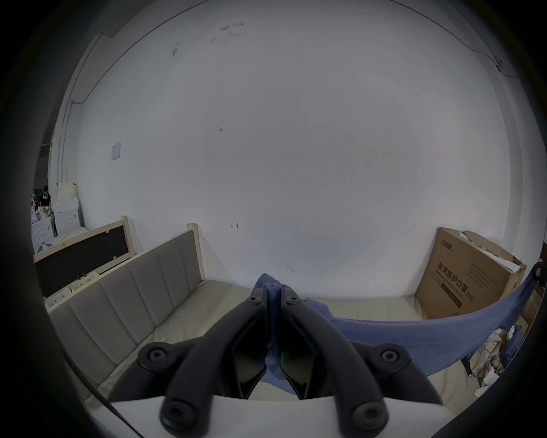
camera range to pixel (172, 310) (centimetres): 65.8
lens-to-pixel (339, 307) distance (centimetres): 76.8
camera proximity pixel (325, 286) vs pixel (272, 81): pixel (272, 81)
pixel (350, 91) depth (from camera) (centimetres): 57.5
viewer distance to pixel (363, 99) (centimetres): 56.9
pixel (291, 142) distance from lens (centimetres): 71.5
